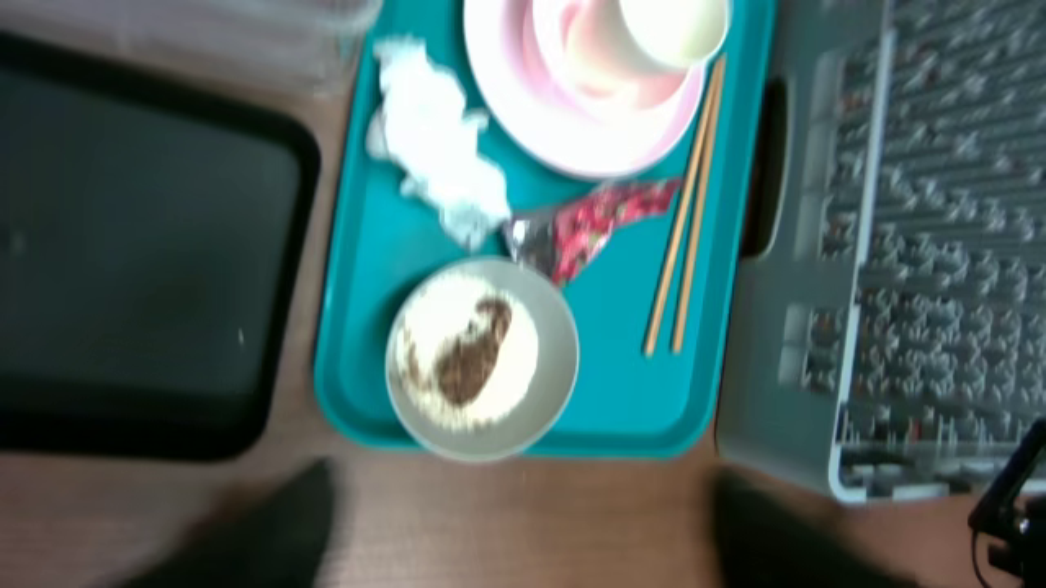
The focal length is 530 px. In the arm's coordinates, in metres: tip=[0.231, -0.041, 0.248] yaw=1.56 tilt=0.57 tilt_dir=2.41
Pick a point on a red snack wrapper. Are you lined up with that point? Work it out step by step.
Red snack wrapper: at (558, 236)
Going straight down, the gripper lands at: (361, 334)
Offset right in the picture ~ 0.120 m
Offset up in the picture ~ 0.063 m
Picture right, in the arm's axes = (cos(yaw), sin(yaw)) = (cos(1.56), sin(1.56)) = (0.011, 1.000)
Picture up, in the arm's axes = (-sin(yaw), cos(yaw)) = (-1.000, 0.011)
Move = offset right * picture right + offset up * picture up = 0.120 * (0.011, 1.000) + 0.063 * (-1.000, 0.011) = (-0.062, 0.121) m
Target = tip + move = (0.231, -0.041) + (-0.062, 0.121) = (0.169, 0.080) m
Length of the move = sqrt((-0.062)**2 + 0.121**2) = 0.136 m
Lined up (within 0.02 m)? 0.136 >= 0.02, so no
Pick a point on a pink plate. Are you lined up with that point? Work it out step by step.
Pink plate: at (590, 147)
Going straight down, the gripper lands at: (361, 334)
Offset right in the picture ~ 0.152 m
Offset up in the picture ~ 0.128 m
Picture right, in the arm's axes = (cos(yaw), sin(yaw)) = (cos(1.56), sin(1.56)) = (0.011, 1.000)
Picture up, in the arm's axes = (-sin(yaw), cos(yaw)) = (-1.000, 0.011)
Move = offset right * picture right + offset up * picture up = 0.152 * (0.011, 1.000) + 0.128 * (-1.000, 0.011) = (-0.126, 0.153) m
Target = tip + move = (0.231, -0.041) + (-0.126, 0.153) = (0.105, 0.112) m
Length of the move = sqrt((-0.126)**2 + 0.153**2) = 0.198 m
Lined up (within 0.02 m)? 0.198 >= 0.02, so no
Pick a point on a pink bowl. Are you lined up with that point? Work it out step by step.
Pink bowl: at (651, 95)
Going straight down, the gripper lands at: (361, 334)
Offset right in the picture ~ 0.177 m
Offset up in the picture ~ 0.157 m
Picture right, in the arm's axes = (cos(yaw), sin(yaw)) = (cos(1.56), sin(1.56)) = (0.011, 1.000)
Picture up, in the arm's axes = (-sin(yaw), cos(yaw)) = (-1.000, 0.011)
Move = offset right * picture right + offset up * picture up = 0.177 * (0.011, 1.000) + 0.157 * (-1.000, 0.011) = (-0.155, 0.179) m
Target = tip + move = (0.231, -0.041) + (-0.155, 0.179) = (0.076, 0.138) m
Length of the move = sqrt((-0.155)**2 + 0.179**2) = 0.237 m
Lined up (within 0.02 m)? 0.237 >= 0.02, so no
